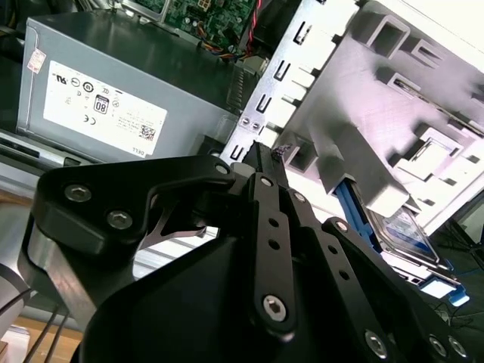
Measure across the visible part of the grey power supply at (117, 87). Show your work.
Actual size ≈ 14.8 cm
Edges: (21, 78), (241, 99)
Size in the image = √((241 − 21)² + (99 − 78)²) = 221 px
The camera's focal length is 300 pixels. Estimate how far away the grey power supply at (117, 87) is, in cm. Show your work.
Depth = focal length × actual size / size in the image = 300 × 14.8 / 221 = 20.1 cm
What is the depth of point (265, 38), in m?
0.18
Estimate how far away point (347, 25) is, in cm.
31.0
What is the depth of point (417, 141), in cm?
37.2
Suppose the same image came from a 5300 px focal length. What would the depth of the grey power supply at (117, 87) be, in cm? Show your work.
Depth = focal length × actual size / size in the image = 5300 × 14.8 / 221 = 354.9 cm
